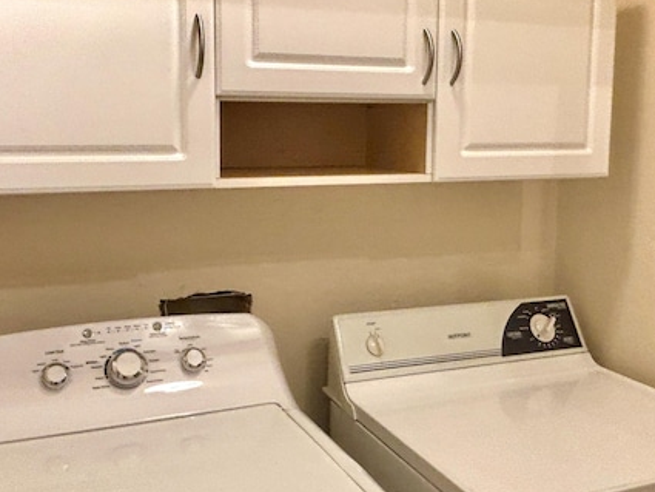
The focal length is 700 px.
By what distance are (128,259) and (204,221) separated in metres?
0.20

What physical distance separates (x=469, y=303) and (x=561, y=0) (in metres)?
0.83

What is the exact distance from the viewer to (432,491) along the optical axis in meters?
1.33

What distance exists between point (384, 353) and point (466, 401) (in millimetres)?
217

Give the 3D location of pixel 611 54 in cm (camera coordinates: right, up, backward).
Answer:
(68, 46, -168)

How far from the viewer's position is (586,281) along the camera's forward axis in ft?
6.67

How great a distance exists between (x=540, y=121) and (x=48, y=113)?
1.08 metres

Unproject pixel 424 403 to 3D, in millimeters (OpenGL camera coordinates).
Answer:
(222, -359, -1642)

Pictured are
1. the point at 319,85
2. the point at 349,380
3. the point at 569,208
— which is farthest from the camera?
the point at 569,208

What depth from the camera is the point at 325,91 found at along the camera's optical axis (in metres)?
1.41

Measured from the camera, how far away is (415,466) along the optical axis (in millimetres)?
1385

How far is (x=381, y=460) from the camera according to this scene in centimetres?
150

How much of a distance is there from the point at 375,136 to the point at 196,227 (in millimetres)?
512

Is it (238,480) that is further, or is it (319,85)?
(319,85)

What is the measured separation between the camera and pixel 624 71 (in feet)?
6.05

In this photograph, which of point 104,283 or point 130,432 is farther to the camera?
point 104,283

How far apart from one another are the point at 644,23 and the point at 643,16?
0.07ft

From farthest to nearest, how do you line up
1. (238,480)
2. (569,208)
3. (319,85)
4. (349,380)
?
(569,208), (349,380), (319,85), (238,480)

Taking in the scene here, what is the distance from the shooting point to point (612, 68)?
1723mm

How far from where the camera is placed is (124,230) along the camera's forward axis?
1625 mm

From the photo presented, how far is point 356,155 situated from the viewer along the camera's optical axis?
6.02 ft

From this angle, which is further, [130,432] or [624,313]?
[624,313]

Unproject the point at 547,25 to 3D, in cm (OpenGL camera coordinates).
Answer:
(51, 51, -160)
